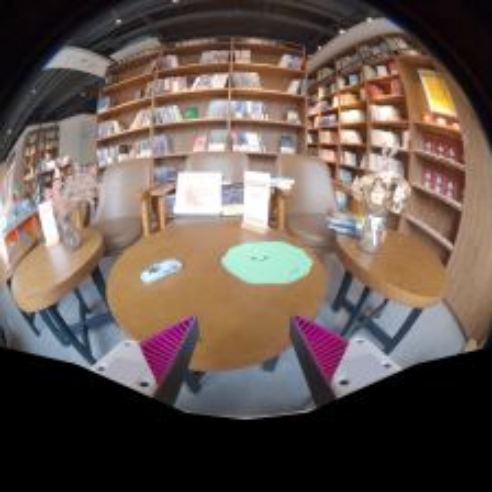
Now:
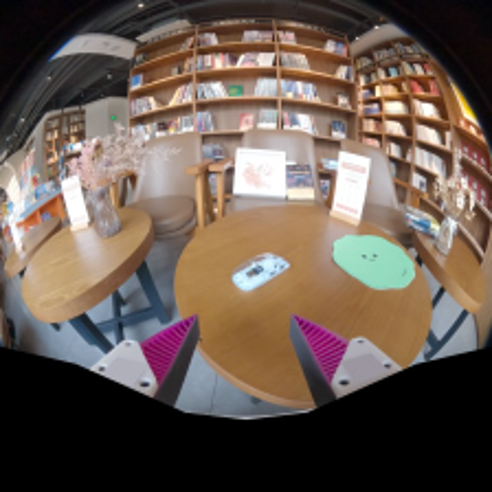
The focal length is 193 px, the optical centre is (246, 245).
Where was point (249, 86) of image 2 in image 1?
[202, 108]
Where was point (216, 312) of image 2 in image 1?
[125, 296]
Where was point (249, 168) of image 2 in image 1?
[189, 189]
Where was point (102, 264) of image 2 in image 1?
[66, 269]
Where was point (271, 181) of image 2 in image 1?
[208, 200]
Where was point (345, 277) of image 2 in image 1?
[225, 274]
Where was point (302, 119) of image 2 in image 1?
[249, 138]
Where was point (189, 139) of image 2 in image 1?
[141, 165]
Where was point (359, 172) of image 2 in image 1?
[261, 187]
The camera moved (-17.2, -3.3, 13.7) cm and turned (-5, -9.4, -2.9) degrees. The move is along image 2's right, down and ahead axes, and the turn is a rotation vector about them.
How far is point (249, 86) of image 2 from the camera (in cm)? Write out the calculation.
Same point in image 1: (202, 108)
Lens distortion: too large to triangulate
Depth ≈ 162.5 cm
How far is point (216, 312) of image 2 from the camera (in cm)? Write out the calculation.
Same point in image 1: (125, 296)
Lens distortion: too large to triangulate
Depth ≈ 28.1 cm
